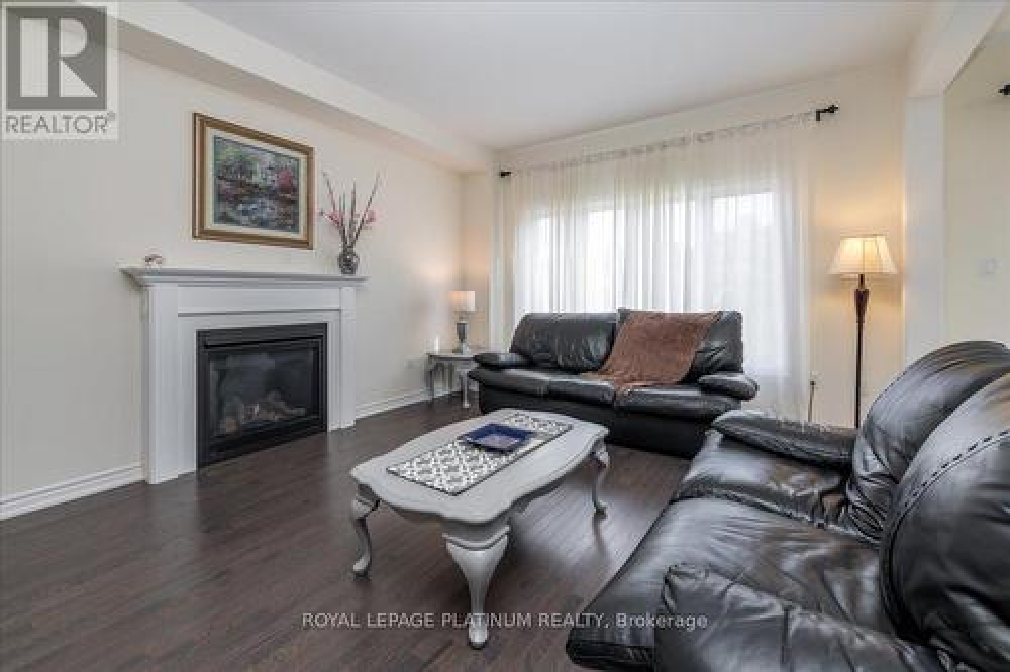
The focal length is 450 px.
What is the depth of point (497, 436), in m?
2.008
